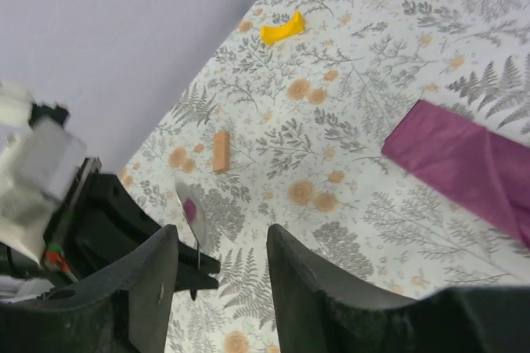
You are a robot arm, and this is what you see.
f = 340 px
**Question:** Where does the cloth near (487, 172) sit, left or right, with respect to the gripper? Tell me briefly.
**Answer:** Right, as far as I can tell.

**Question:** From this vantage point, how far off is the cloth near (487, 172) in cm? Answer in a sentence.
**Answer:** I'd say 35.6 cm.

